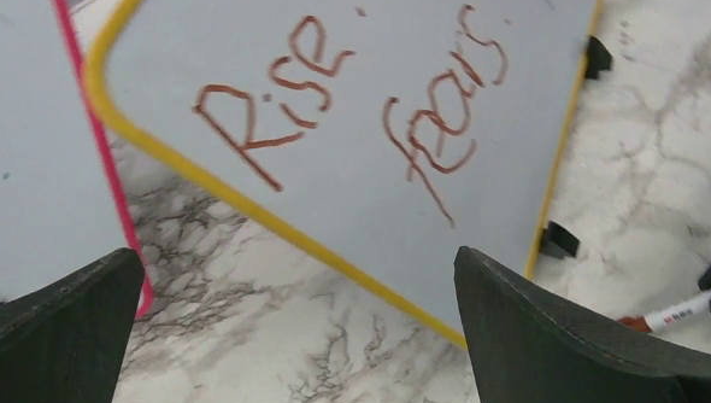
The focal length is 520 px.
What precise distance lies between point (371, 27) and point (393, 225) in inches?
3.91

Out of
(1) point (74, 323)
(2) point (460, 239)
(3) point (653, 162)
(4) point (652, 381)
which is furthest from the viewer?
(3) point (653, 162)

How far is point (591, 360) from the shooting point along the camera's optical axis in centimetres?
7.7

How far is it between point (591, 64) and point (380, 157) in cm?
23.5

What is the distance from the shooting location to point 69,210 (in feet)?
1.097

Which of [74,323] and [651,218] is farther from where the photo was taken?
[651,218]

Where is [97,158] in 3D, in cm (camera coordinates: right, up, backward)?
(-16.0, 2.7, -31.2)

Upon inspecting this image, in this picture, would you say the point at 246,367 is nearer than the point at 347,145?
No

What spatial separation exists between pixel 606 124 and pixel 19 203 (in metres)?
0.426

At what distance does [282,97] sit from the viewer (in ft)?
0.737

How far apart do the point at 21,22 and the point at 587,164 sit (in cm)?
38.3

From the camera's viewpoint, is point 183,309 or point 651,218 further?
point 183,309

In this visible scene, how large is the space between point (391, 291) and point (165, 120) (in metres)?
0.136

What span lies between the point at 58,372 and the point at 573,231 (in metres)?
0.346

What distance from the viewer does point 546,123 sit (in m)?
0.358

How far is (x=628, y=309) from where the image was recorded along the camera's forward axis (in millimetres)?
346

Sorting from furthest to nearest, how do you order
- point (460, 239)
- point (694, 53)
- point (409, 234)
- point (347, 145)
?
point (694, 53), point (460, 239), point (409, 234), point (347, 145)

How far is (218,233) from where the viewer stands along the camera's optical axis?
1.368 feet

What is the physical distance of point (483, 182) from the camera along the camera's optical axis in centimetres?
31.2

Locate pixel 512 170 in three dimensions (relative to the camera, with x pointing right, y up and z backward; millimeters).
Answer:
(97, 19, -331)

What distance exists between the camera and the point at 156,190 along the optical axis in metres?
0.445

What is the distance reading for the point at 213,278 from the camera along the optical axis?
0.401m

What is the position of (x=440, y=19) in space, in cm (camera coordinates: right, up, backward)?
(4.7, 10.2, -29.4)
